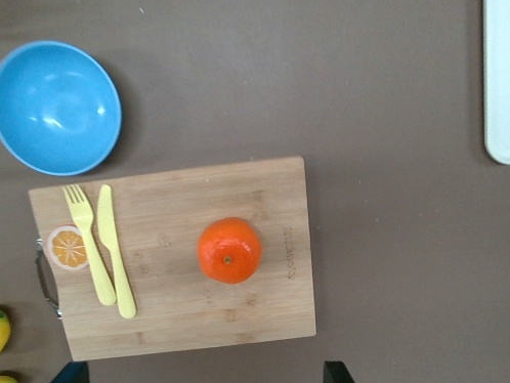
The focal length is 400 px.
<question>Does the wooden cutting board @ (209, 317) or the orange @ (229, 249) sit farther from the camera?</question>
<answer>wooden cutting board</answer>
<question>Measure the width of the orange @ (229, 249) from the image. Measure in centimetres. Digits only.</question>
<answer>7.2</answer>
